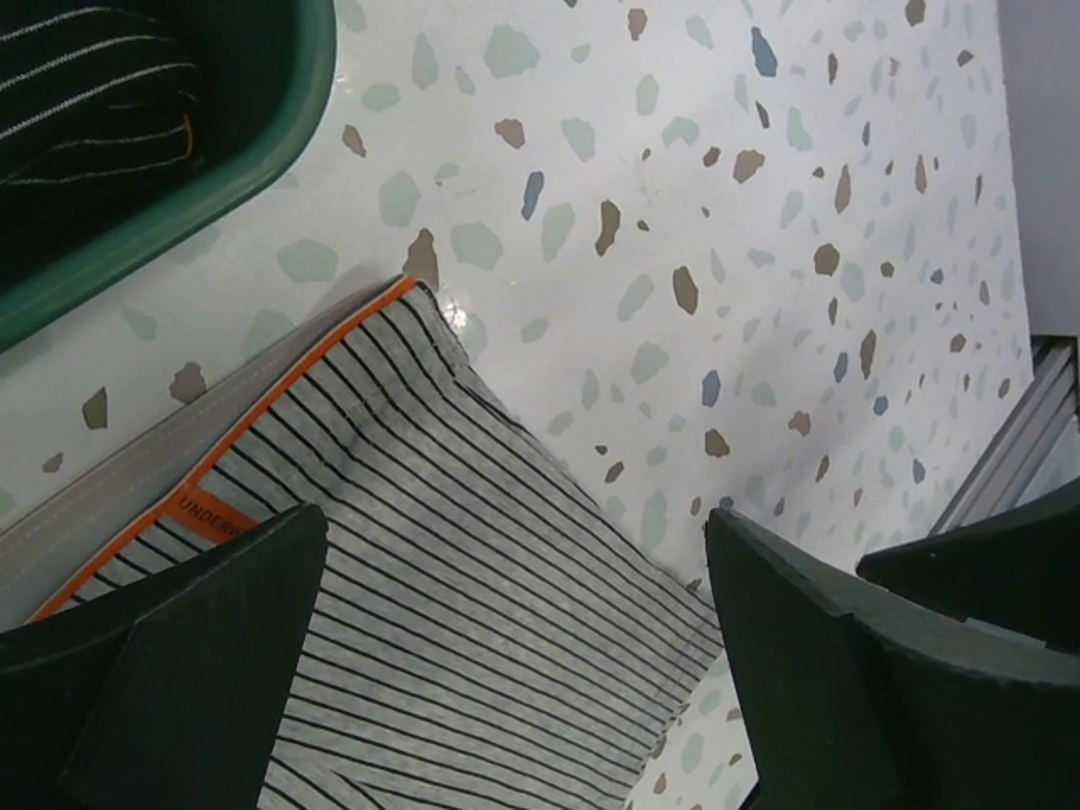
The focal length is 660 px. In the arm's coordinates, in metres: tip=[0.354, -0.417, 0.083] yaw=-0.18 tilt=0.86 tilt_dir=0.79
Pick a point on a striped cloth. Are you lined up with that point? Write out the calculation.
Striped cloth: pixel (500, 658)
Where the gripper would land, going straight down: (400, 458)
Offset right in the picture: about 0.037 m
Offset up in the picture: about -0.082 m
Picture right, in the arm's axes = (cos(yaw), sin(yaw)) = (cos(-0.18), sin(-0.18)) = (0.984, -0.179)
Picture up, in the arm's axes = (-sin(yaw), cos(yaw)) = (0.179, 0.984)
Move = offset right * picture right + offset up * picture up = 0.037 * (0.984, -0.179) + (-0.082) * (0.179, 0.984) = (0.022, -0.087) m
Goal = tip + move = (0.354, -0.417) + (0.022, -0.087) = (0.376, -0.504) m
Length of the move = sqrt(0.022^2 + (-0.087)^2) = 0.090 m
Lined up (within 0.02 m)? 0.090 >= 0.02, so no
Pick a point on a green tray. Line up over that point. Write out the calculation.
Green tray: pixel (267, 51)
Where the gripper would land, going straight down: (400, 458)
Offset right in the picture: about -0.049 m
Offset up in the picture: about 0.086 m
Picture right, in the arm's axes = (cos(yaw), sin(yaw)) = (cos(-0.18), sin(-0.18)) = (0.984, -0.179)
Picture up, in the arm's axes = (-sin(yaw), cos(yaw)) = (0.179, 0.984)
Move = offset right * picture right + offset up * picture up = -0.049 * (0.984, -0.179) + 0.086 * (0.179, 0.984) = (-0.033, 0.093) m
Goal = tip + move = (0.354, -0.417) + (-0.033, 0.093) = (0.321, -0.324) m
Length of the move = sqrt((-0.033)^2 + 0.093^2) = 0.099 m
Already lined up (within 0.02 m)? 0.099 >= 0.02, so no
